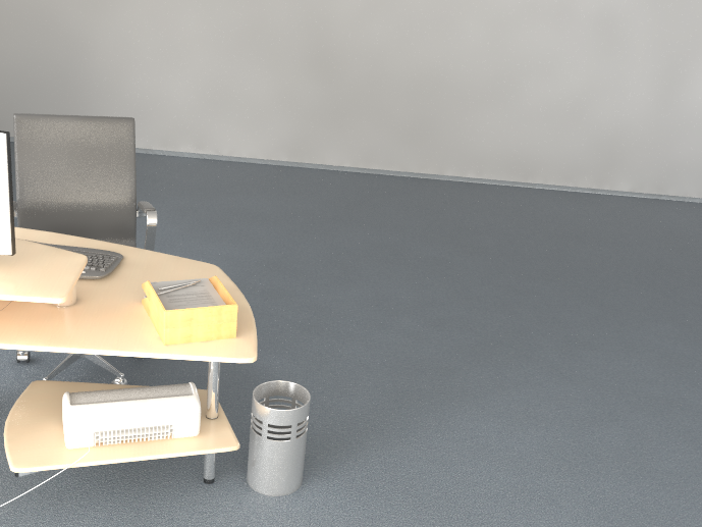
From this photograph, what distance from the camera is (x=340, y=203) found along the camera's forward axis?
21.3 feet

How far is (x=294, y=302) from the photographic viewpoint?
486 centimetres

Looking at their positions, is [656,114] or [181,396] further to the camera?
[656,114]

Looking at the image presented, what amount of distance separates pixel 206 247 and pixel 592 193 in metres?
3.51

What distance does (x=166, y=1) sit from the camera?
671 cm

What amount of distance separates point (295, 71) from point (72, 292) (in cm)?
435

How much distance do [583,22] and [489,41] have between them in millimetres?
731

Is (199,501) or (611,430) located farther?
(611,430)

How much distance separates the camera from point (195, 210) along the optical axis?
6024 mm

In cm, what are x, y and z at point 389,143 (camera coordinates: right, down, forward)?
(31, -95, 720)

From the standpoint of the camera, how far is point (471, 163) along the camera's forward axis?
7.31 meters

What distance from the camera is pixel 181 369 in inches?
160

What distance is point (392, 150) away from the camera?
7.23m

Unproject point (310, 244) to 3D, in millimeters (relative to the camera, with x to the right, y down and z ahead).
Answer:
(-254, -120, 5677)

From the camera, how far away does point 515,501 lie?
3.40m

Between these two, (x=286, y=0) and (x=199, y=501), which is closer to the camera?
(x=199, y=501)

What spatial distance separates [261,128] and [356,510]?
172 inches

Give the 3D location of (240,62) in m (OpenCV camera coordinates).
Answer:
(-0.83, -1.51, 6.90)

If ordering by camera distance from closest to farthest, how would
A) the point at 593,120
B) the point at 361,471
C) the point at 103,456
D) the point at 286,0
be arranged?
1. the point at 103,456
2. the point at 361,471
3. the point at 286,0
4. the point at 593,120

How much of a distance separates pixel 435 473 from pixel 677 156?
483cm

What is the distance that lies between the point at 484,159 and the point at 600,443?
3.81m

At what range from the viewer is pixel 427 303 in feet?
16.5

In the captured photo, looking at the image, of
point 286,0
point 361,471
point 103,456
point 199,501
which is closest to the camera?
point 103,456
